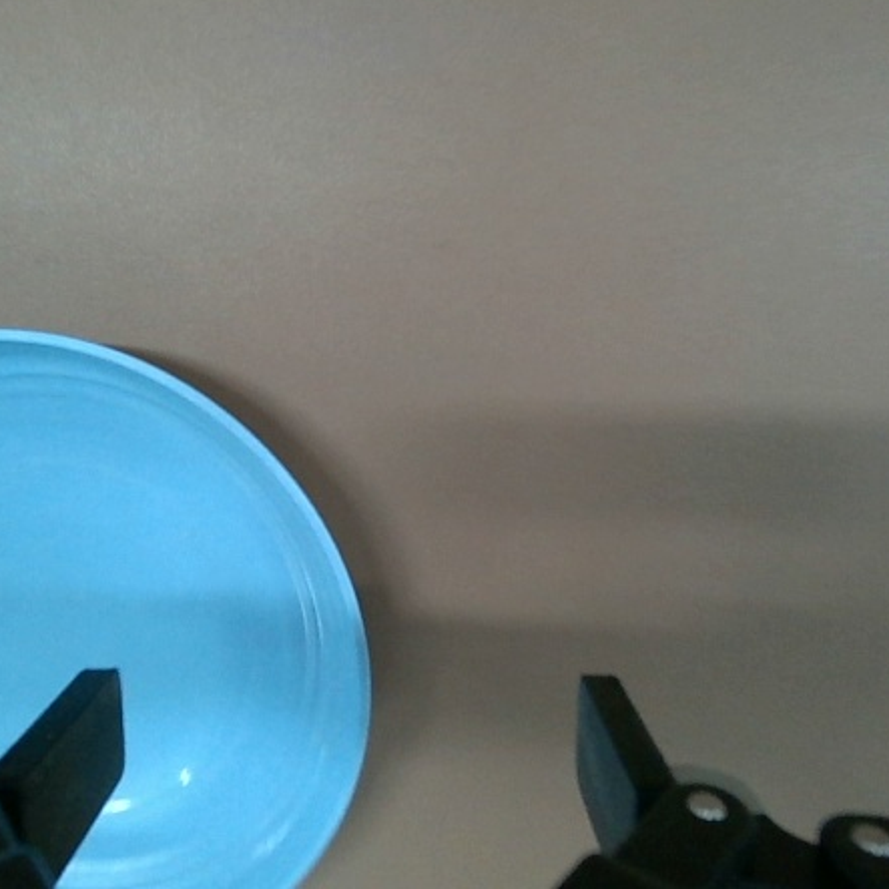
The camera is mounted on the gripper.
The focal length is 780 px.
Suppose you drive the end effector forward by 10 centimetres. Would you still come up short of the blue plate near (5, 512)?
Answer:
No
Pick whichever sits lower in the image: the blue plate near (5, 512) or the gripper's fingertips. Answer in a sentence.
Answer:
The gripper's fingertips are lower in the image.
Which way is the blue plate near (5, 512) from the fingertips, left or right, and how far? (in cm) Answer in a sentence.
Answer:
To be in line with the blue plate near (5, 512), the fingertips should slide 11.2 centimetres left.
